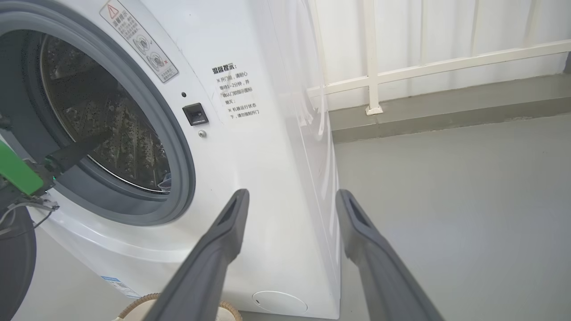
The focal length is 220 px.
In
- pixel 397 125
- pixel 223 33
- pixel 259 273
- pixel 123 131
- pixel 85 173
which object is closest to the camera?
pixel 223 33

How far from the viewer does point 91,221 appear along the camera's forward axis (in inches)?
15.81

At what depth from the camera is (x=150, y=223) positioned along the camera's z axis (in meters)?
0.361

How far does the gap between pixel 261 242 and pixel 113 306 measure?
0.619m

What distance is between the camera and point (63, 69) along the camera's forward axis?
404 mm

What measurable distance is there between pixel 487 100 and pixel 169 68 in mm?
1087

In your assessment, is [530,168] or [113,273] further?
[530,168]

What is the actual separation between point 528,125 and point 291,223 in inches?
39.17

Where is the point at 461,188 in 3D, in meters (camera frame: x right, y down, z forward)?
(0.500, 0.081, 0.612)

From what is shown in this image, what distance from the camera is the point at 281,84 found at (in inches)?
7.46

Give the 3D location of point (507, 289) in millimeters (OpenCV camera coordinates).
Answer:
(419, 245, 388)

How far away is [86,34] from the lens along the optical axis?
196 millimetres

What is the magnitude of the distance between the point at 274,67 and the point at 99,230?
1.556 feet

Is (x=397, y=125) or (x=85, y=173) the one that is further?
(x=397, y=125)

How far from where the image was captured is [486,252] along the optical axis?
458 mm

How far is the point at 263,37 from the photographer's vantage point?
6.49 inches

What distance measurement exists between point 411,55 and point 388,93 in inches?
7.37

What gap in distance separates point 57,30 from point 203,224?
28.3cm

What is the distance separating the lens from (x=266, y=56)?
16.9cm

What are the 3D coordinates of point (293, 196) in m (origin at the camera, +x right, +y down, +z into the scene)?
(0.008, 0.039, 0.237)

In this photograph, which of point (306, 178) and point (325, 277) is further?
point (325, 277)

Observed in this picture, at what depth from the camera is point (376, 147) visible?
0.881 m

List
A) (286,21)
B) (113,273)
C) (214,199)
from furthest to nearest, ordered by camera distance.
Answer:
1. (113,273)
2. (214,199)
3. (286,21)
